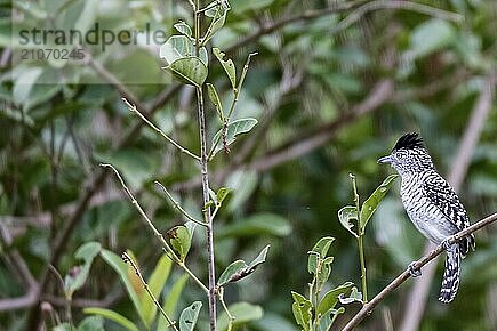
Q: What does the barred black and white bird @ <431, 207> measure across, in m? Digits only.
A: 0.05
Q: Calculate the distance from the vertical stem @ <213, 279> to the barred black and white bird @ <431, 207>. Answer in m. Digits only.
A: 0.21
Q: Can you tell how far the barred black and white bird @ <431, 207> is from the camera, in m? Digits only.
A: 1.42
